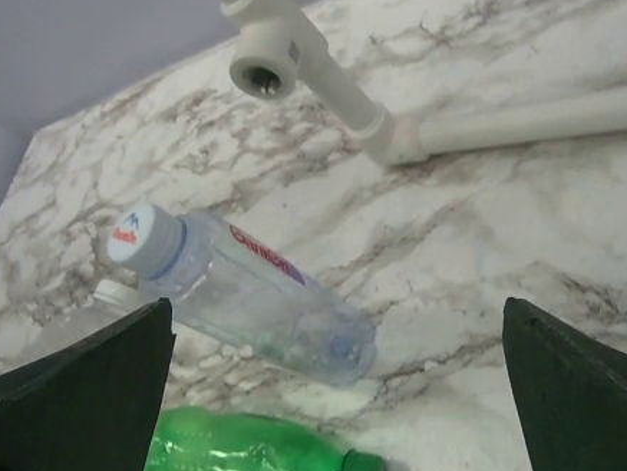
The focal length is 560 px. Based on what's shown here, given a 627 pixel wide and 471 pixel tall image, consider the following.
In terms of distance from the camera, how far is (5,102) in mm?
896

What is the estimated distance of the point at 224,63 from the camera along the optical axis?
671 millimetres

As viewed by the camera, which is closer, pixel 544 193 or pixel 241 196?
pixel 544 193

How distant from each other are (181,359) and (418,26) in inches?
13.94

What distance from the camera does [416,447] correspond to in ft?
1.059

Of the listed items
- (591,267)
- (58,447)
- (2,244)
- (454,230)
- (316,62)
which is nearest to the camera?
(58,447)

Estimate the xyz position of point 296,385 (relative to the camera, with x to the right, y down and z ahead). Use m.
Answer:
(-0.012, 0.105, 0.396)

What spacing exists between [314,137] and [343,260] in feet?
0.457

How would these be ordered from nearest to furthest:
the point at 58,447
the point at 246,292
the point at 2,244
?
the point at 58,447
the point at 246,292
the point at 2,244

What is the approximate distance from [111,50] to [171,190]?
0.882 feet

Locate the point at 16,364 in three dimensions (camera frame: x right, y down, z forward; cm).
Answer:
(-32.5, 14.1, 63.9)

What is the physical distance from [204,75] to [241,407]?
42.5 centimetres

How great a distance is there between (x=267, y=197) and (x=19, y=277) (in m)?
0.405

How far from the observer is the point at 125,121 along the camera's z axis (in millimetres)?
756

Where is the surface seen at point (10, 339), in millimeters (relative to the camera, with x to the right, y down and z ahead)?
(-347, 120, 669)

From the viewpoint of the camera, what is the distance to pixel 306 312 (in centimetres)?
31.4

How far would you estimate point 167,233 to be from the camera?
25.8 cm

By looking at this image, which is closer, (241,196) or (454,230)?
(454,230)

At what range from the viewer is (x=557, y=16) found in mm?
404

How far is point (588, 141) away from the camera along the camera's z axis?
13.52 inches

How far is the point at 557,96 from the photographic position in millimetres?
373

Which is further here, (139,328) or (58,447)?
(139,328)

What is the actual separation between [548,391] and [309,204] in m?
0.372
